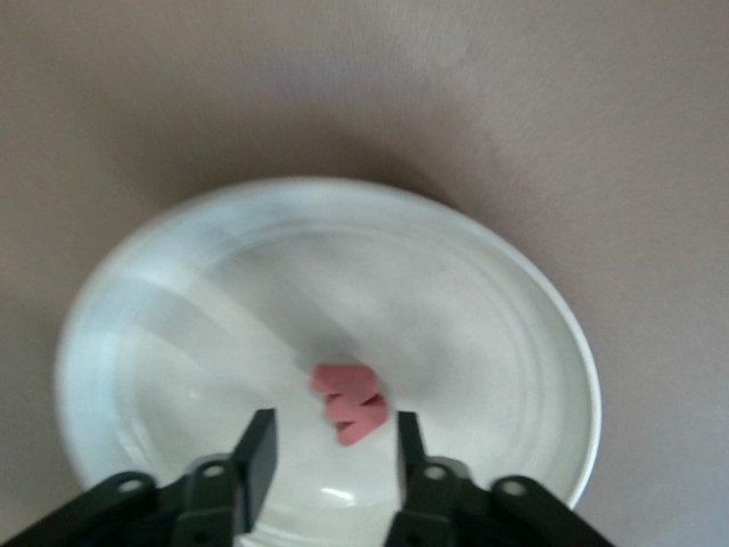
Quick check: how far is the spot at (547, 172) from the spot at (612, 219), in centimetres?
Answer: 3.0 centimetres.
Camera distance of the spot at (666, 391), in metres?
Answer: 0.181 metres.
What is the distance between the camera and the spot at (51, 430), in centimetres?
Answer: 19.9 centimetres.
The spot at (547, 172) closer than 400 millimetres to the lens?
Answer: Yes.
